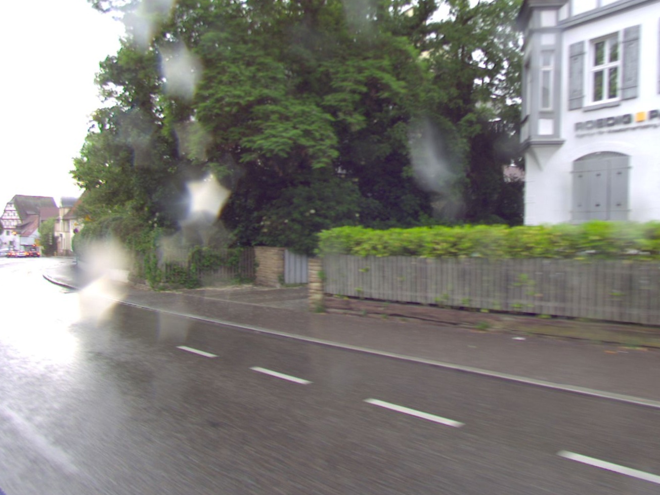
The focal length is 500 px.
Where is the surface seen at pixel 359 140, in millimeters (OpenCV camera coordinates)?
(1247, -4288, 20649)

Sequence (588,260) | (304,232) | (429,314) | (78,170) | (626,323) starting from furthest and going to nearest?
1. (78,170)
2. (304,232)
3. (429,314)
4. (588,260)
5. (626,323)

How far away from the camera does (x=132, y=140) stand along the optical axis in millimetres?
17255

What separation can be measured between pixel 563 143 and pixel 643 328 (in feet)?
34.6

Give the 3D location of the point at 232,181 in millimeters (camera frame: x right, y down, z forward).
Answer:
(-3172, -2118, 17107)

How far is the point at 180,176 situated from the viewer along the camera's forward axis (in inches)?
696

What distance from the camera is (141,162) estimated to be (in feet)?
60.1

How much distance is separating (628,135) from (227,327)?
1361 centimetres

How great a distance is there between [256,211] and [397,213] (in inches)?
214

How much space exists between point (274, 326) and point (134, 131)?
8645 millimetres

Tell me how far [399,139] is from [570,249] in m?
14.8

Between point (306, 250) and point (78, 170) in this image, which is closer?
point (306, 250)

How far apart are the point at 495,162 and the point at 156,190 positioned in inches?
622

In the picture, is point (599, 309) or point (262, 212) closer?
point (599, 309)

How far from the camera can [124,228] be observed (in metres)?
19.1

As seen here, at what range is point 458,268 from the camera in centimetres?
824

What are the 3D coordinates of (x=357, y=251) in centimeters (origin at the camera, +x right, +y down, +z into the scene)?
(55, 7, 989)

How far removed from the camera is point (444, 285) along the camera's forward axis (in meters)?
8.70

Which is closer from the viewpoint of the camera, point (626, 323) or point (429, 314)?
point (626, 323)

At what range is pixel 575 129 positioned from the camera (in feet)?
48.4

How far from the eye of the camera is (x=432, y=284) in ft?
27.8

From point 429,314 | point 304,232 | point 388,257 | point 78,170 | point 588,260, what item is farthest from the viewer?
point 78,170

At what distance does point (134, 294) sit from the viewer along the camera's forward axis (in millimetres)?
16276
